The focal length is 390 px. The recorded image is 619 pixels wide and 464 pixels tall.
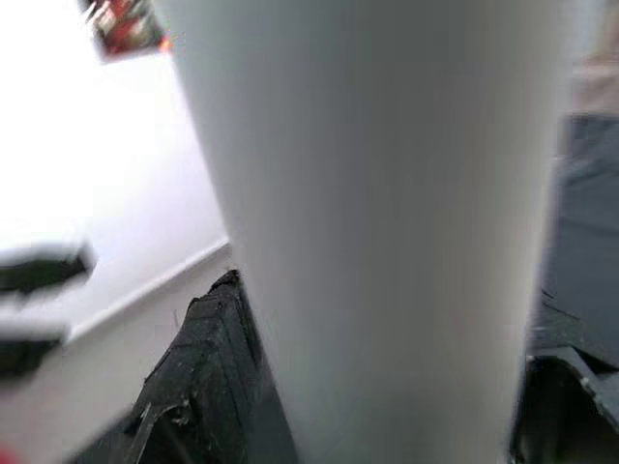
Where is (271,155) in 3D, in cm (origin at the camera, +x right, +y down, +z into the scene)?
(-0.5, -0.9, 4.8)

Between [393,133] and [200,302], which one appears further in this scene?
[200,302]

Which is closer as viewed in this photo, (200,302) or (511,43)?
(511,43)

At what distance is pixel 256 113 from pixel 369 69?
1.4 centimetres

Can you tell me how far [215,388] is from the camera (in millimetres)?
64

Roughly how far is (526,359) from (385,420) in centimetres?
2.4

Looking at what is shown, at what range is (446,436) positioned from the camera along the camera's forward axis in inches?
2.38

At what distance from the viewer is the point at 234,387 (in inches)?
2.85

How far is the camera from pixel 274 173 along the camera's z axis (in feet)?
0.160

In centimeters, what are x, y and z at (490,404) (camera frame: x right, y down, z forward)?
(2.8, 2.7, 6.0)

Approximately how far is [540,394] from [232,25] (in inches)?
2.71

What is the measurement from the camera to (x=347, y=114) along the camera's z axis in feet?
0.142

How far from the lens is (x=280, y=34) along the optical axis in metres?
0.041

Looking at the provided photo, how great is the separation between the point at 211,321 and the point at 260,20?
0.051 meters

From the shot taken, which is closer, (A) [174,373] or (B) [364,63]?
(B) [364,63]

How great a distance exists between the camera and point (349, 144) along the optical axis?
4.5 cm

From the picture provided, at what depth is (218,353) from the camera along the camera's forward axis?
2.64 inches

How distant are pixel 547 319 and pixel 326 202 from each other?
0.148 ft

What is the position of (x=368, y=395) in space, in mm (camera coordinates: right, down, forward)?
(9, 25, 58)

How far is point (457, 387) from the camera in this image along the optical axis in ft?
0.187
